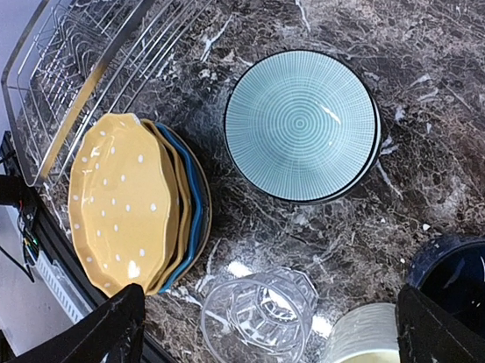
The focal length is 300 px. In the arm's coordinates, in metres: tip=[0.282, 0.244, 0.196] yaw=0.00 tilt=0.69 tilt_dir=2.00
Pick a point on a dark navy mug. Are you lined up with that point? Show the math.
Dark navy mug: at (474, 276)
Where the gripper would land if lowered vertically: (337, 242)
Error right in the picture: about 0.129 m
Error up in the picture: about -0.037 m
Picture right, in the arm's axes = (cos(yaw), sin(yaw)) = (cos(0.00), sin(0.00)) = (1.000, 0.000)
Picture up, in the arm's axes = (-sin(yaw), cos(yaw)) = (0.000, 1.000)
Move = error right * picture right + error up * picture up = 0.129 * (1.000, 0.000) + (-0.037) * (0.000, 1.000) = (0.129, -0.037) m
New position = tip + move = (0.282, 0.244) + (0.129, -0.037) = (0.411, 0.207) m
Distance to move = sqrt(0.129^2 + (-0.037)^2) = 0.134 m
Lined up (within 0.02 m)? 0.134 >= 0.02, so no
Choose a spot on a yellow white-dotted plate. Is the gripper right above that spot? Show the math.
Yellow white-dotted plate: at (123, 206)
Where the gripper would land if lowered vertically: (337, 242)
Error right in the picture: about -0.202 m
Error up in the picture: about 0.032 m
Picture right, in the arm's axes = (cos(yaw), sin(yaw)) = (cos(0.00), sin(0.00)) = (1.000, 0.000)
Picture up, in the arm's axes = (-sin(yaw), cos(yaw)) = (0.000, 1.000)
Move = error right * picture right + error up * picture up = -0.202 * (1.000, 0.000) + 0.032 * (0.000, 1.000) = (-0.202, 0.032) m
New position = tip + move = (0.282, 0.244) + (-0.202, 0.032) = (0.080, 0.276) m
Distance to move = sqrt((-0.202)^2 + 0.032^2) = 0.205 m
Lined up (within 0.02 m)? 0.205 >= 0.02, so no
